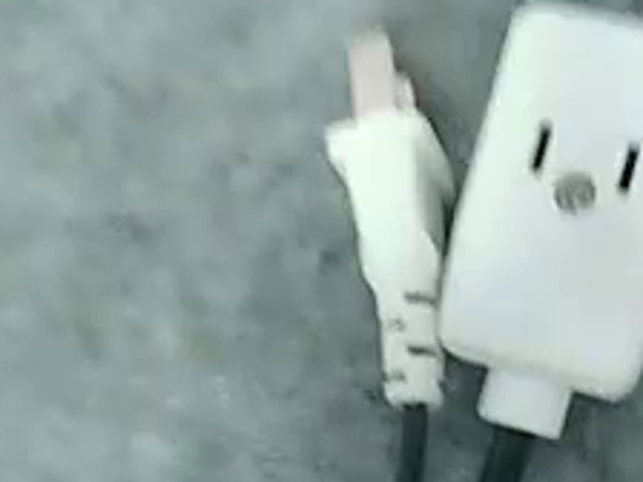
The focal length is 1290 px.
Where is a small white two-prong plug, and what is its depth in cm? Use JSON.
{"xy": [388, 156], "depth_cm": 17.8}
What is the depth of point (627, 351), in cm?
17.4
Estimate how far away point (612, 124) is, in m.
0.175
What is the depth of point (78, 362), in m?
0.204
